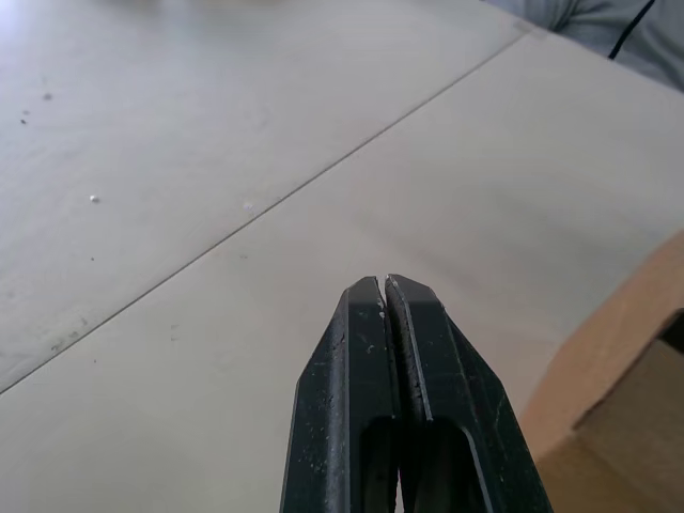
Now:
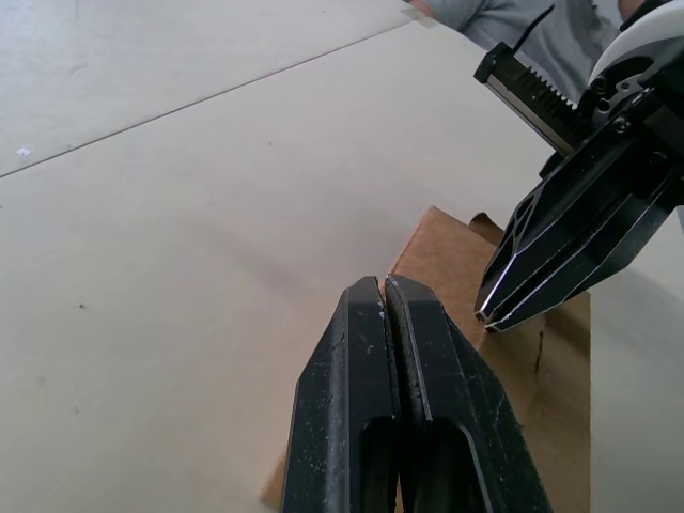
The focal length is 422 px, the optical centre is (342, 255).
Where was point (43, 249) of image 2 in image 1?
[278, 297]
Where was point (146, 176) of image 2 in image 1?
[339, 224]
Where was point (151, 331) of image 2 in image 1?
hidden
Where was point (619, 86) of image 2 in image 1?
out of view
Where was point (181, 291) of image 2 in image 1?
hidden
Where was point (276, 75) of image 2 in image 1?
[417, 111]
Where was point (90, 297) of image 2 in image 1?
hidden
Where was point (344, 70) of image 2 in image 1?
[475, 98]
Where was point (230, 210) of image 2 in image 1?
[414, 251]
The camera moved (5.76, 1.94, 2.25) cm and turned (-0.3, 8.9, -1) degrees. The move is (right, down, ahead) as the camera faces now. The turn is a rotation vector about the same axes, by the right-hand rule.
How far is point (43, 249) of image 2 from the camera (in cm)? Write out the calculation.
In image 1: (278, 297)
Lens distortion: small
Without the rotation = (278, 297) rotated by (0.3, -8.9, 1) degrees = (208, 295)
Disparity in x = 208 - 43 = 165 px
Pixels from centre = 208 - 342 = -134 px
Depth = (focal length * move right - pixels from centre * move ahead) / disparity = (422 * 5.76 - (-134) * 2.25) / 165 = (2430.72 - (-301.5)) / 165 = 2732.22 / 165 = 16.6 cm
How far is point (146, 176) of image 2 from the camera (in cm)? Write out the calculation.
In image 1: (339, 224)
Lens distortion: small
Without the rotation = (339, 224) rotated by (0.3, -8.9, 1) degrees = (273, 221)
Disparity in x = 273 - 146 = 127 px
Pixels from centre = 273 - 342 = -69 px
Depth = (focal length * move right - pixels from centre * move ahead) / disparity = (422 * 5.76 - (-69) * 2.25) / 127 = (2430.72 - (-155.25)) / 127 = 2585.97 / 127 = 20.4 cm
